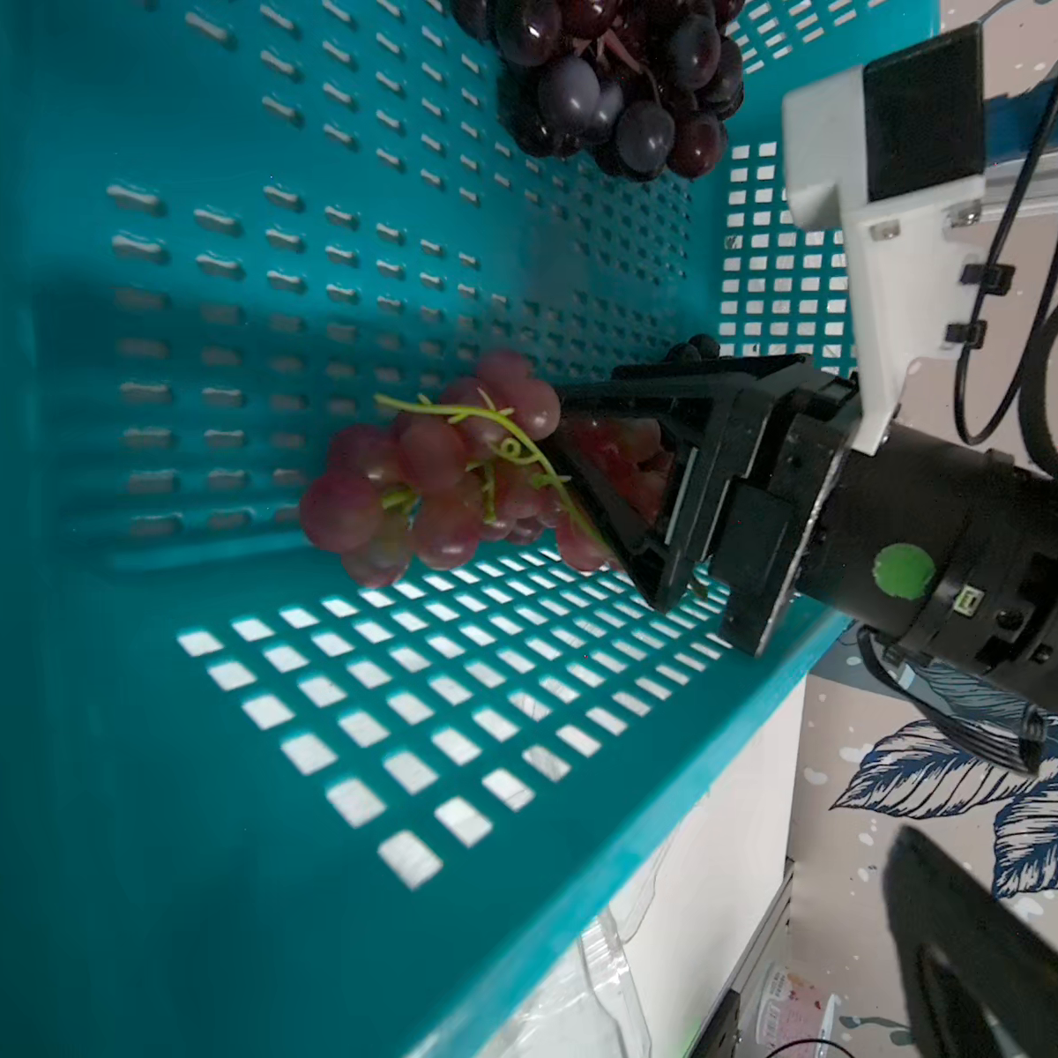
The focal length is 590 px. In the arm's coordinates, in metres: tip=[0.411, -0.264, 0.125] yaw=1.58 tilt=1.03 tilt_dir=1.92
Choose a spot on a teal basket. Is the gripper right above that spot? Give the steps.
Teal basket: at (245, 883)
Spot straight below the gripper: (504, 811)
Error right in the image ≈ -0.037 m
Error up in the image ≈ 0.007 m (measured parallel to the ground, though from here the point appears below the landing spot)
Image right, in the arm's axes = (cos(yaw), sin(yaw)) = (cos(1.58), sin(1.58)) = (-0.009, 1.000)
Image up, in the arm's axes = (-sin(yaw), cos(yaw)) = (-1.000, -0.009)
Move = error right × image right + error up × image up = -0.037 × (-0.009, 1.000) + 0.007 × (-1.000, -0.009) = (-0.007, -0.037) m
New position = tip + move = (0.411, -0.264) + (-0.007, -0.037) = (0.404, -0.301) m
Distance to move = √((-0.007)² + (-0.037)²) = 0.038 m
Lined up (within 0.02 m)? 0.038 ≥ 0.02, so no
